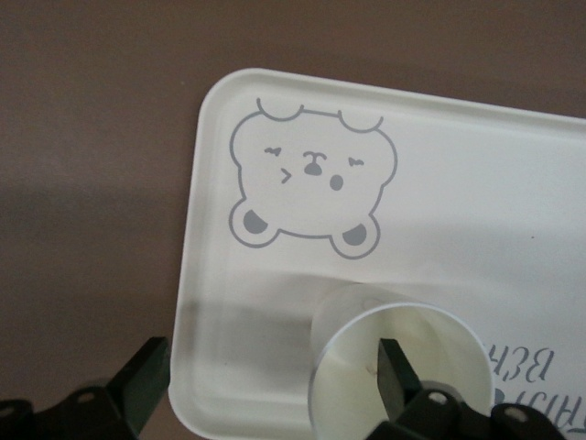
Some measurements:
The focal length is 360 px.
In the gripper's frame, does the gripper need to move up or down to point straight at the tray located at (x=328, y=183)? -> Move the gripper up.
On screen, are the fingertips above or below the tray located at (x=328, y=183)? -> The fingertips appear below the tray located at (x=328, y=183) in the frame.
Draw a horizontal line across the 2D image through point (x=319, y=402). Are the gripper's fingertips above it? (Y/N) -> Y.
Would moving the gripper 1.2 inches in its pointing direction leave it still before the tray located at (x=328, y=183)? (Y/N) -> Y
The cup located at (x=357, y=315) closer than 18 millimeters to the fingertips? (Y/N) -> N
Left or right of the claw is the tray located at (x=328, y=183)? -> Should be right.
